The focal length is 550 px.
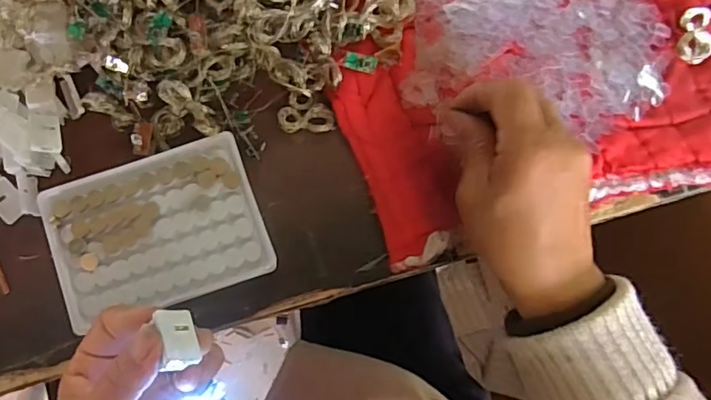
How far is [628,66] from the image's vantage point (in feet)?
1.370

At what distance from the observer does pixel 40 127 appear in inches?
12.83

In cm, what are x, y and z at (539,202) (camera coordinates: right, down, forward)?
(9.3, 0.2, 31.3)

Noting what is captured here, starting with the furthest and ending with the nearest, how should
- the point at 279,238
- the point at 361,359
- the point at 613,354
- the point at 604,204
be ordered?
the point at 361,359 → the point at 604,204 → the point at 279,238 → the point at 613,354

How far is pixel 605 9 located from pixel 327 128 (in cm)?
21.3

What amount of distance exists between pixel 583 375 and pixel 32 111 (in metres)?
0.360

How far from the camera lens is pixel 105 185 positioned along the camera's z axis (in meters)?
0.324

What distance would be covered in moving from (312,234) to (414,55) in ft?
0.473

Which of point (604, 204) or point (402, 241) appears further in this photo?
point (604, 204)

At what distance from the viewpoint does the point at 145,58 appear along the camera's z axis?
0.331 metres

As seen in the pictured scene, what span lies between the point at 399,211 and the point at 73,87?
230 millimetres

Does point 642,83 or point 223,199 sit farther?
point 642,83

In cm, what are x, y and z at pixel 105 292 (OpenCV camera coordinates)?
(-15.6, 5.8, 31.6)

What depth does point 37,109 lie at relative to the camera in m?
0.326

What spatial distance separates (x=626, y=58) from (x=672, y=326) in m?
0.574

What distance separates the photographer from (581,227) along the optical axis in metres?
0.325

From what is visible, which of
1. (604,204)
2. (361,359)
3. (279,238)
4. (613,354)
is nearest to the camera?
(613,354)

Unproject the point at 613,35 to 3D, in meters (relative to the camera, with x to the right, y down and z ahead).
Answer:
(0.171, -0.112, 0.424)

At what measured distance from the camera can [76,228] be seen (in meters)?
0.317

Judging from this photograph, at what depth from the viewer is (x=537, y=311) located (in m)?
0.330

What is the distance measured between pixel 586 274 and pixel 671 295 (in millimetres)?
617

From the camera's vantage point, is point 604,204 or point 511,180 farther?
point 604,204

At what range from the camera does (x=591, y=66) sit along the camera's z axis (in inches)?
16.26
